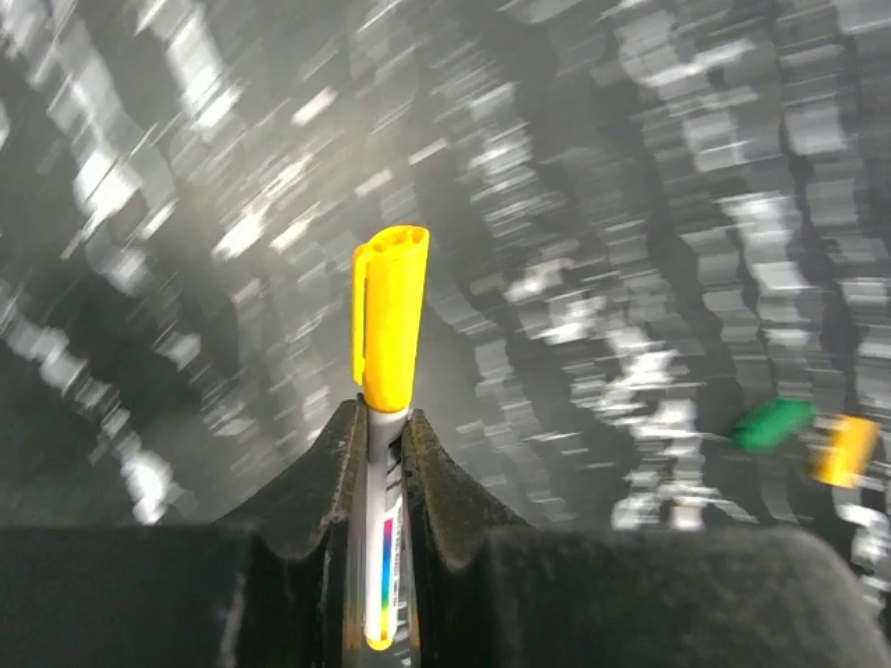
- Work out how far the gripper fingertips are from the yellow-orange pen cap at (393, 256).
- 4.9 centimeters
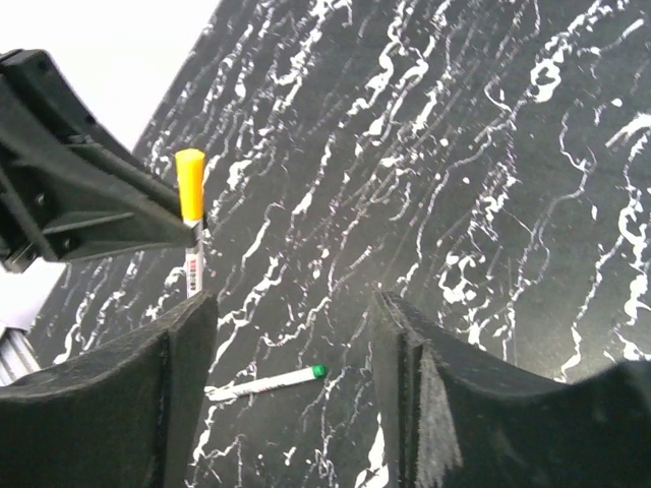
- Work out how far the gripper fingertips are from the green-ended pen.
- 25.3 centimeters
